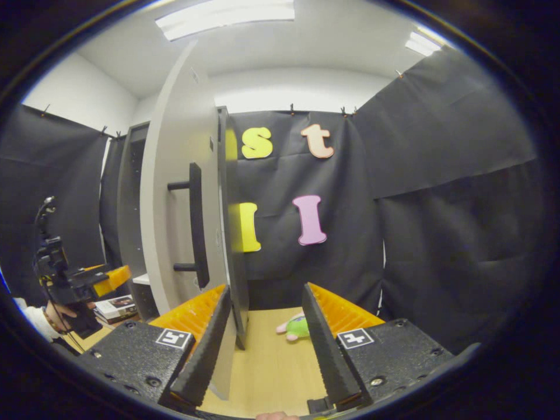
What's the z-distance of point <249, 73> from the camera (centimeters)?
103.6 centimeters.
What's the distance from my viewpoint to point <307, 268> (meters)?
0.845 meters.
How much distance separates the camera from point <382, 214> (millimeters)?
810 millimeters.
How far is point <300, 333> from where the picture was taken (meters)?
0.476 meters.
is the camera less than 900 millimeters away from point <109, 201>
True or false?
True.
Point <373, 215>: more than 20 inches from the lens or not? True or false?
True.
